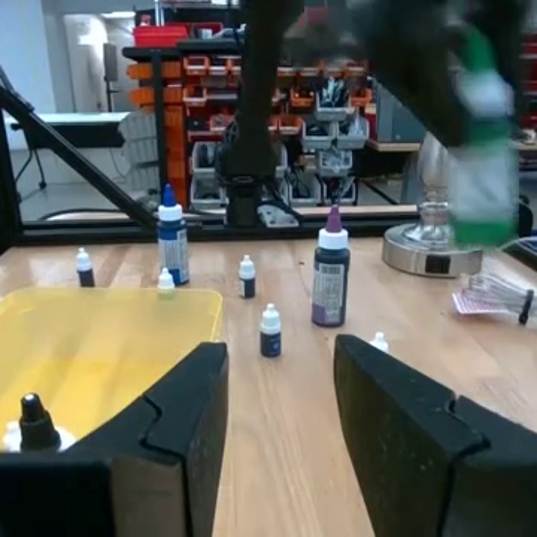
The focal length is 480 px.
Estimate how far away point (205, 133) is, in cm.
245.1
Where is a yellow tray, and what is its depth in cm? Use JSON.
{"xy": [81, 345], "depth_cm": 43.4}
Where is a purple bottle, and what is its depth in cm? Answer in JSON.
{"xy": [330, 276], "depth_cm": 46.3}
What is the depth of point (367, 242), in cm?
72.3
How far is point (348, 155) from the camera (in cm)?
221.3
